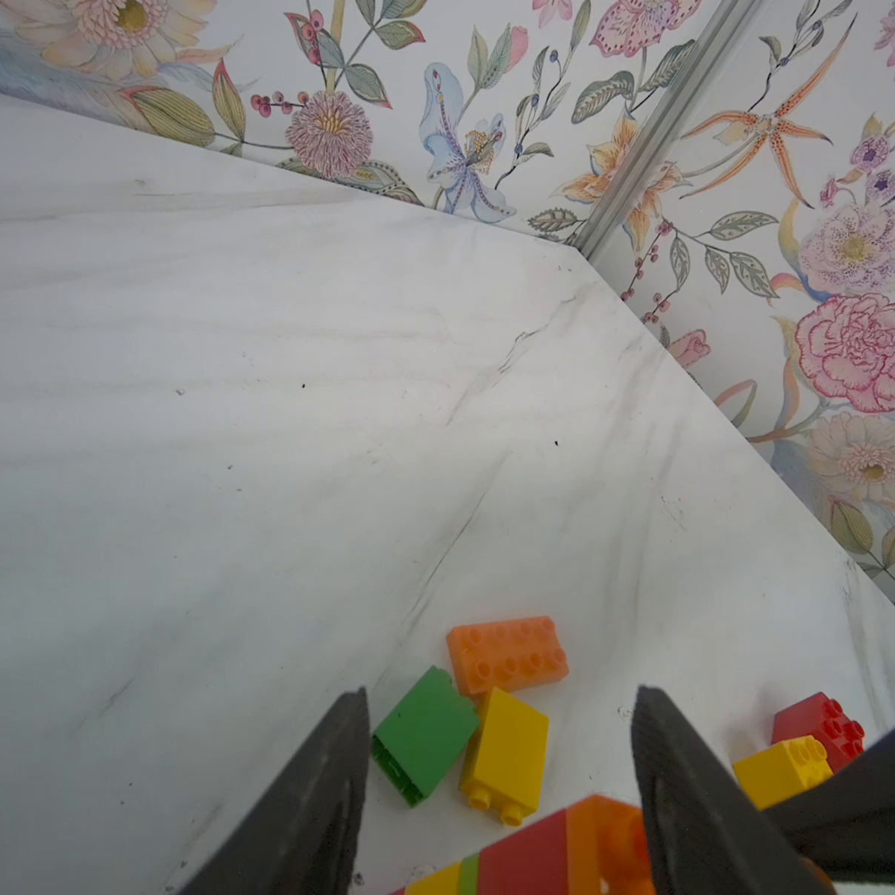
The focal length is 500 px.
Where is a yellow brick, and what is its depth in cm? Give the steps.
Position in the image: (503, 769)
Endpoints: (469, 747), (544, 767)
Size in the image = √((544 − 469)² + (767 − 747)²) = 78 px
Real size ≈ 3.5 cm
Depth = focal length × real size ÷ size in the image = 500 × 3.5 ÷ 78 = 22.4 cm
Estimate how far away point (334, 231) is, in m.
0.463
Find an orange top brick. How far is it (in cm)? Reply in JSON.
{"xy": [503, 654], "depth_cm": 25.5}
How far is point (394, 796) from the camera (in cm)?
20.0
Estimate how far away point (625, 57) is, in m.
0.662
